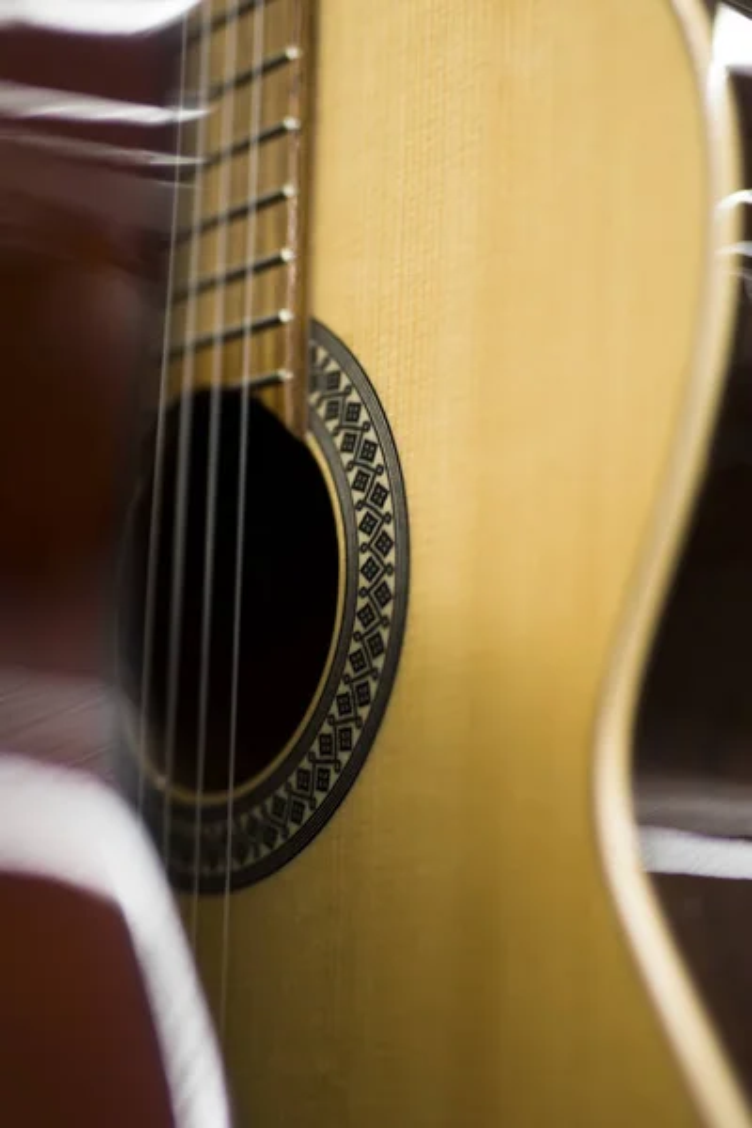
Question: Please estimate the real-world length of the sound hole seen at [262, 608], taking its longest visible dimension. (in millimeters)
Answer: 84

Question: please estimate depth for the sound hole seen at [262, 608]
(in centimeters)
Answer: 43.7

